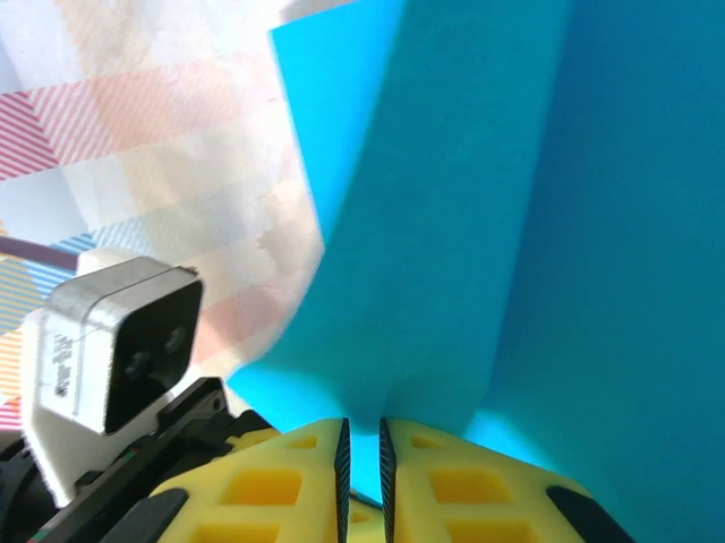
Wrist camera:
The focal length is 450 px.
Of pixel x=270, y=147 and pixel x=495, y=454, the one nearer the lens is pixel x=495, y=454.
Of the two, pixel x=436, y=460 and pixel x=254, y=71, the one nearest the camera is pixel x=436, y=460.
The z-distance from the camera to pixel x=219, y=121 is 13.6 cm.
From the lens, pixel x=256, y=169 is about 13.0 cm away.
